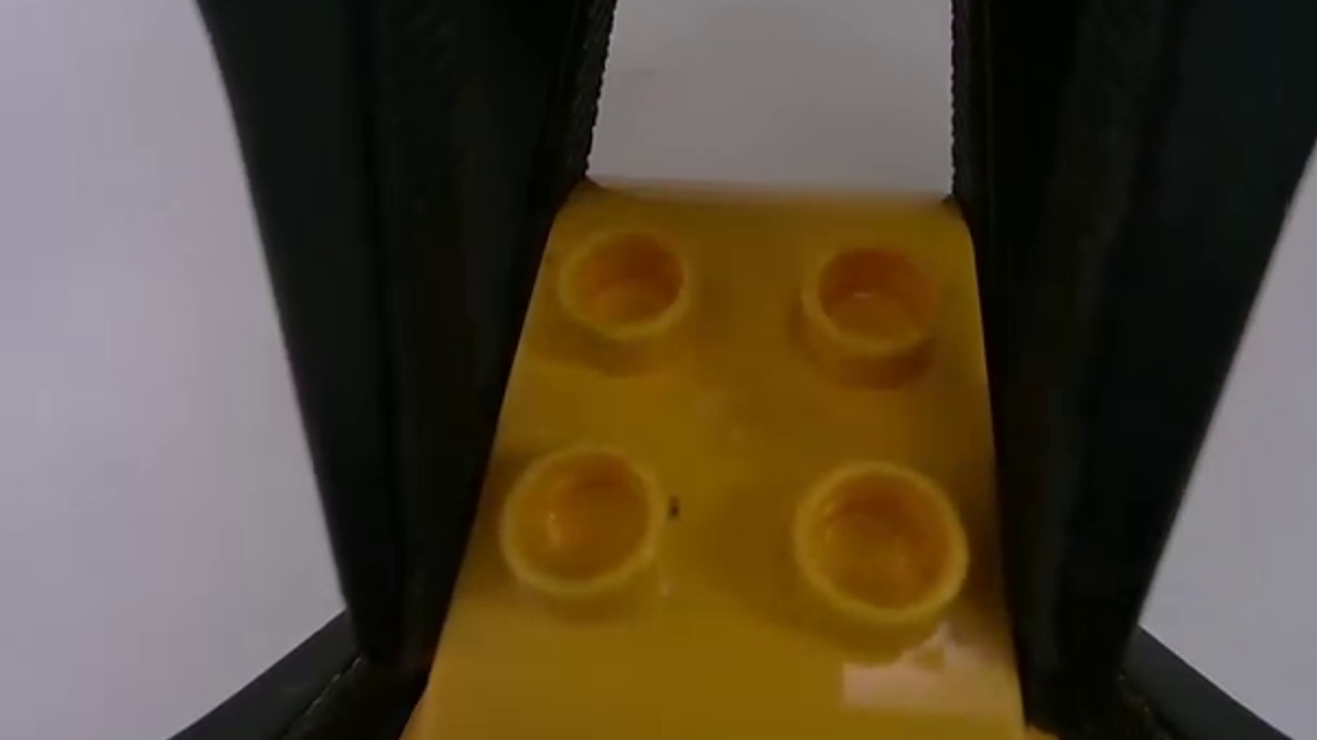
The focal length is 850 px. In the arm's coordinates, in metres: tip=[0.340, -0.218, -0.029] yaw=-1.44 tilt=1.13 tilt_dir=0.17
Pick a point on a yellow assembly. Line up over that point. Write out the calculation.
Yellow assembly: at (743, 434)
Going straight down, the gripper lands at: (719, 599)
Offset right in the picture ≈ 0.005 m
Offset up in the picture ≈ -0.006 m (measured parallel to the ground, though from here the point appears above the landing spot)
Picture right, in the arm's axes = (cos(yaw), sin(yaw)) = (cos(-1.44), sin(-1.44)) = (0.130, -0.991)
Picture up, in the arm's axes = (-sin(yaw), cos(yaw)) = (0.991, 0.130)
Move = offset right × picture right + offset up × picture up = 0.005 × (0.130, -0.991) + (-0.006) × (0.991, 0.130) = (-0.005, -0.006) m
New position = tip + move = (0.340, -0.218) + (-0.005, -0.006) = (0.335, -0.224) m
Distance to move = √((-0.005)² + (-0.006)²) = 0.008 m
Lined up already (within 0.02 m)? 0.008 < 0.02, so yes
